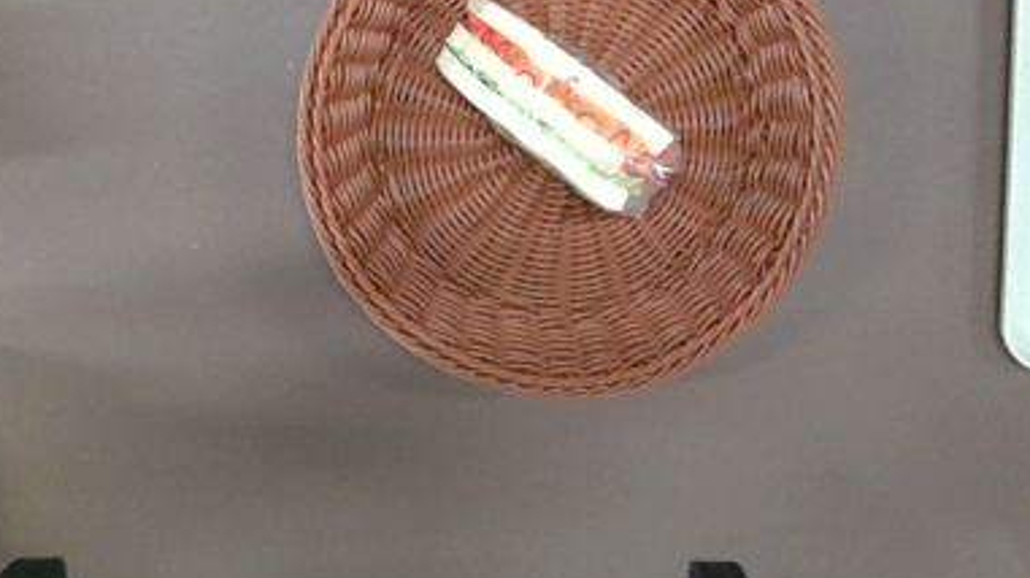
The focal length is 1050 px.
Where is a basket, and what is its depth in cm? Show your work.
Pixel: (404, 252)
Edge pixels: (298, 125), (842, 125)
Size in the image = 842 - 298 = 544 px
Real size ≈ 29.2 cm
Distance = focal length * real size / size in the image = 1050 * 29.2 / 544 = 56.4 cm
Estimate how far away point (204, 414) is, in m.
0.662
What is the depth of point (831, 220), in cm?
63.1
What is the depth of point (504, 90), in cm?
54.0
